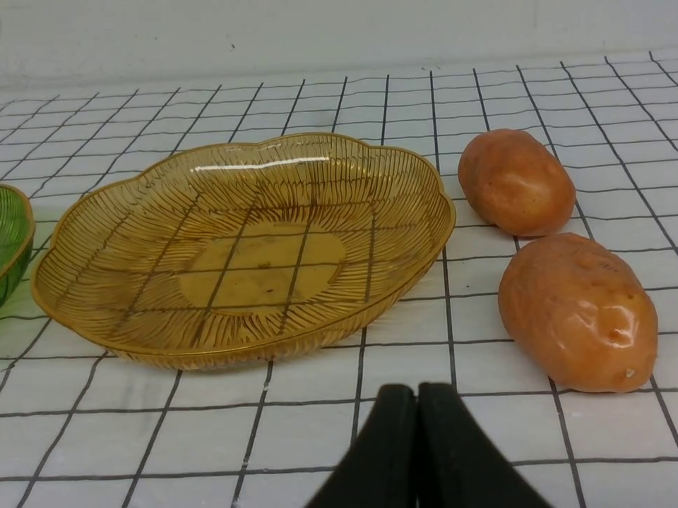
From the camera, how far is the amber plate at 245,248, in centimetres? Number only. 44.9
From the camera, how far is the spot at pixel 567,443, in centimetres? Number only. 28.0
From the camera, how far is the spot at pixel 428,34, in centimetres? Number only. 71.2
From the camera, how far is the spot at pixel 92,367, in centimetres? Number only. 36.5
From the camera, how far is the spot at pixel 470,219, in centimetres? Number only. 44.7
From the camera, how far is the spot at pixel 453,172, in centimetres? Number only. 51.0
